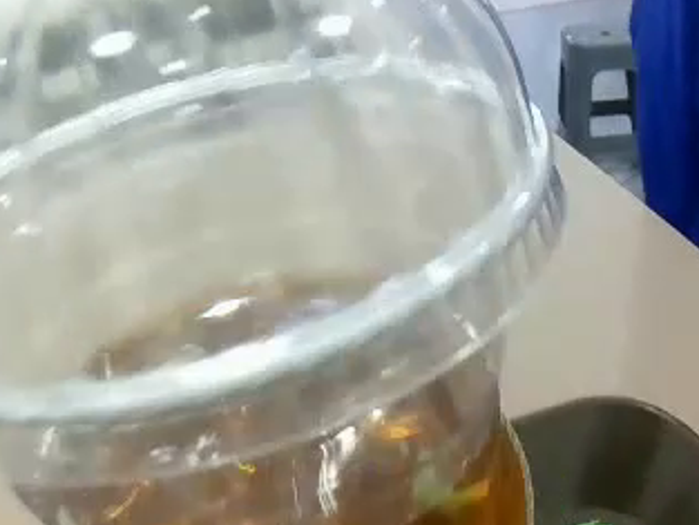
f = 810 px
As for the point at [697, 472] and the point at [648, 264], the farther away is the point at [648, 264].
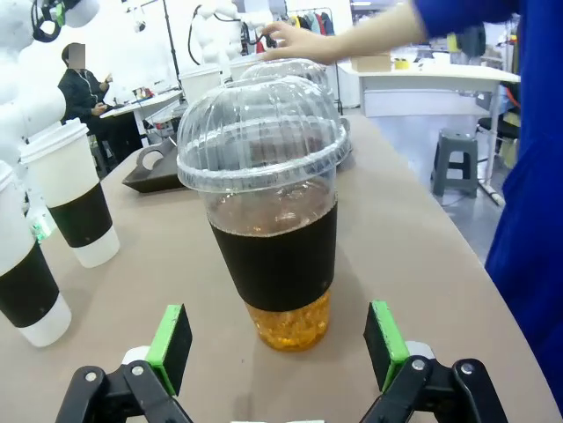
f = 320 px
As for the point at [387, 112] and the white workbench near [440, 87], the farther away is the point at [387, 112].
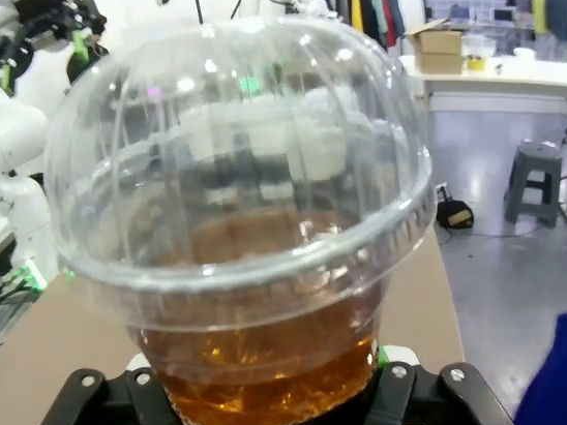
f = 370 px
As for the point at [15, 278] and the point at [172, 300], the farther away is the point at [15, 278].
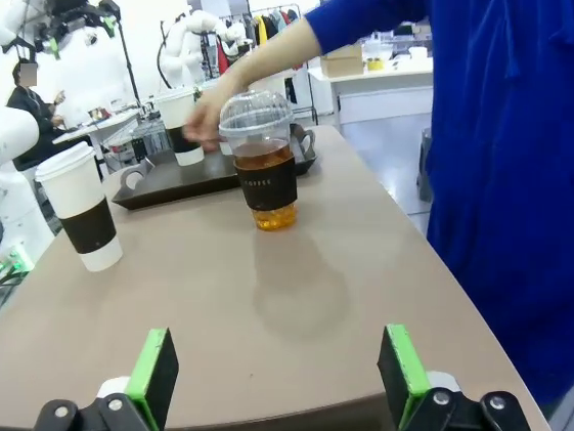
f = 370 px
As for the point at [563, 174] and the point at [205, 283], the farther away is the point at [205, 283].
